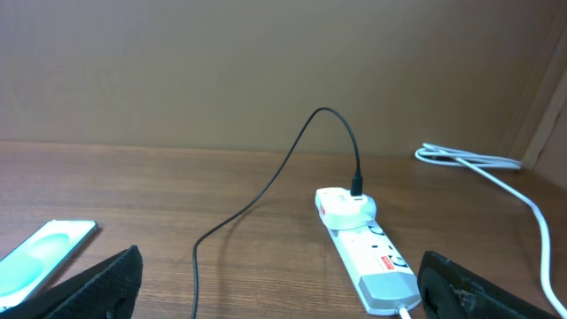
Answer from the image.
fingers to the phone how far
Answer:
About 0.364m.
